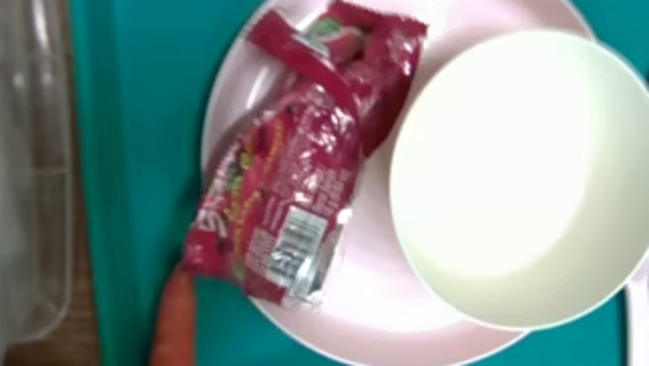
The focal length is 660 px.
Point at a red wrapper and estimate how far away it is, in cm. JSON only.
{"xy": [262, 236], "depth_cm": 26.7}
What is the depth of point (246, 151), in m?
0.25
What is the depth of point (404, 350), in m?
0.30
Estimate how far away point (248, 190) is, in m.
0.26
